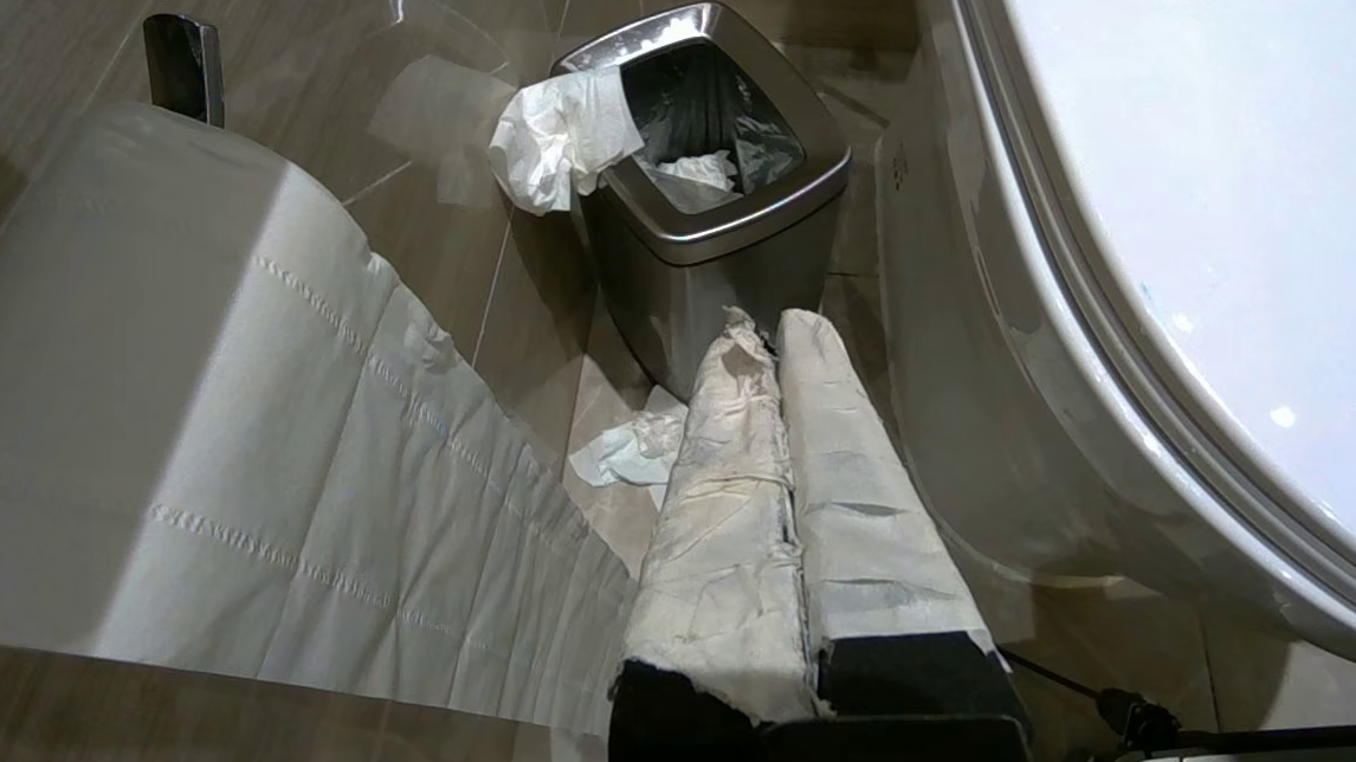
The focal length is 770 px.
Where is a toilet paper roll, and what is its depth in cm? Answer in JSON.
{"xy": [163, 421], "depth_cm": 13.8}
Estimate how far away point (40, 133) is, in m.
0.196
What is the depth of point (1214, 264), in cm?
32.5
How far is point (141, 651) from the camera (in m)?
0.132
